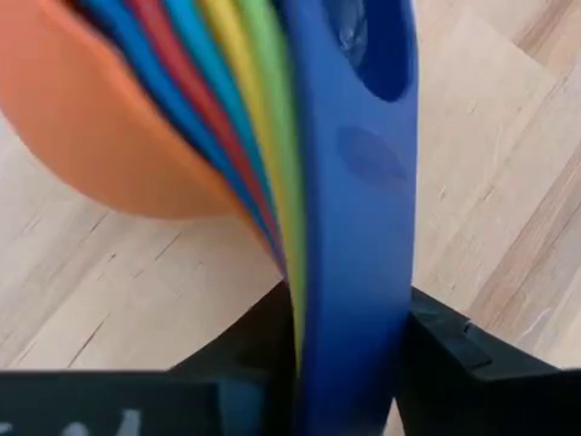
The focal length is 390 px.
Measured from the camera, the spot at pixel (402, 327) is 3 inches away.
By my estimate, the spot at pixel (7, 310) is 5 inches from the camera.
The spot at pixel (403, 408) is at a depth of 3 inches.
Measured from the camera, the spot at pixel (222, 219) is 5 inches away.
Of the two, the spot at pixel (252, 120) and the spot at pixel (1, 206), the farther is the spot at pixel (1, 206).
